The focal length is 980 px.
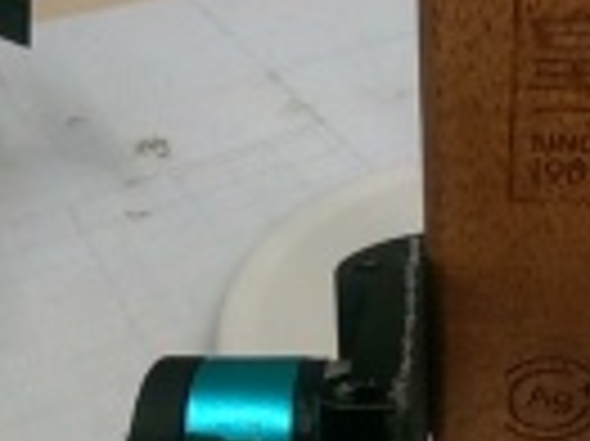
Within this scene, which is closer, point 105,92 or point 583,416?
point 583,416

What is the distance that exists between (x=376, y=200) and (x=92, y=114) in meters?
0.179

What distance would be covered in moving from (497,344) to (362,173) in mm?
354

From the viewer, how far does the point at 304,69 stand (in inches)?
21.15

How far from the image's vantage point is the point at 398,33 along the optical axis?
1.854ft

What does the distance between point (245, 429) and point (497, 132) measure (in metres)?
0.034

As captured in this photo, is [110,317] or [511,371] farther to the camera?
[110,317]

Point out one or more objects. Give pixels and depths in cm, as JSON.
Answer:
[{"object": "slotted spatula", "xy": [488, 83], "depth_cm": 8.4}]

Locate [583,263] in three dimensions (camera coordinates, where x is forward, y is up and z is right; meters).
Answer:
(0.089, -0.004, 0.027)

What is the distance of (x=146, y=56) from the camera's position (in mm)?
572

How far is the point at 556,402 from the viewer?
0.096m

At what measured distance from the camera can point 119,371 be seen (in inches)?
14.05

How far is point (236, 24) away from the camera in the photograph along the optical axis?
59.6 centimetres

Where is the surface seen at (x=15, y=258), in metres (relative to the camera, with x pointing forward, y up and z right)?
(0.422, -0.016, -0.112)

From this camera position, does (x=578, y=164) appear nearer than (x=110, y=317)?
Yes

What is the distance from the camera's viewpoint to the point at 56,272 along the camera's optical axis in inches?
16.17

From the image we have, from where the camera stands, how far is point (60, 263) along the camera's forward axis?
0.416m
